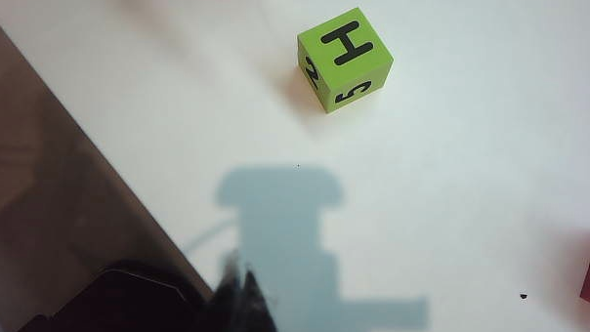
By how much should the gripper move forward to bring its tips level with the green block @ (346,62)?
(A) 3.8 cm
(B) 12.4 cm
(C) 22.3 cm
(D) 6.9 cm
Answer: (C) 22.3 cm
Check whether the green block @ (346,62) lies right of the TCP.
(A) Yes
(B) No
Answer: (A) Yes
